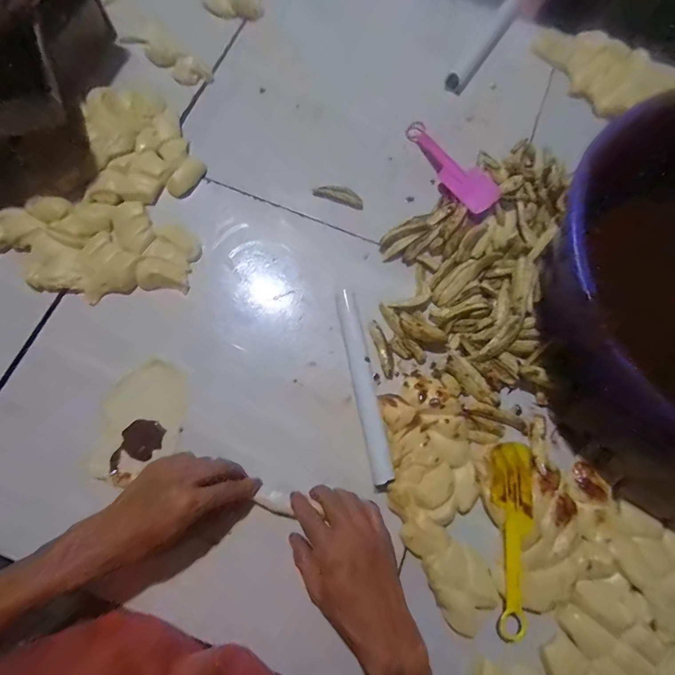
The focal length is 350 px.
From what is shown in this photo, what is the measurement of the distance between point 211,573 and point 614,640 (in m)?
0.44

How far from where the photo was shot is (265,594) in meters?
0.40

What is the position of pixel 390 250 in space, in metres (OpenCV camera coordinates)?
(0.073, -0.120, 0.486)

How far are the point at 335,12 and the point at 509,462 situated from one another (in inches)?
26.24

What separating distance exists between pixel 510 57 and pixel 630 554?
0.72m

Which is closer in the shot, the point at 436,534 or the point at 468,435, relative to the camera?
the point at 436,534

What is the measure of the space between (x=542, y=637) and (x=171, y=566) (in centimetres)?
39.7

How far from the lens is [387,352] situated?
0.45m

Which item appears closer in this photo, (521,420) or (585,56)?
(521,420)

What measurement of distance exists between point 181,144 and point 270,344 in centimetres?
32.5

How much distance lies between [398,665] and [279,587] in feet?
0.56

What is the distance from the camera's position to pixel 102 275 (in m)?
0.44

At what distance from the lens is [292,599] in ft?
1.30

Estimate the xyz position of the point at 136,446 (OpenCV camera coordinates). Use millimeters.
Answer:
(-229, 125, 402)

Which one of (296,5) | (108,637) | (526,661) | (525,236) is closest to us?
(108,637)

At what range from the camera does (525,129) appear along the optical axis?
553 mm

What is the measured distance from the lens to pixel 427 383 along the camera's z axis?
0.43 metres

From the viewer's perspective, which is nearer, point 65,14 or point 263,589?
point 263,589

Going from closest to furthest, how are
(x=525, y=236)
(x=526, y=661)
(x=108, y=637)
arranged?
(x=108, y=637) < (x=526, y=661) < (x=525, y=236)

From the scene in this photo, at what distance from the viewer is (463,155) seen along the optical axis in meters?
0.52

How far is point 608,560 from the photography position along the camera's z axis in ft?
1.26

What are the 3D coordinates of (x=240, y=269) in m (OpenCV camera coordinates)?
(-0.129, -0.090, 0.469)

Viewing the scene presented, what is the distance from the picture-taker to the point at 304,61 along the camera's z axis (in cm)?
54.0
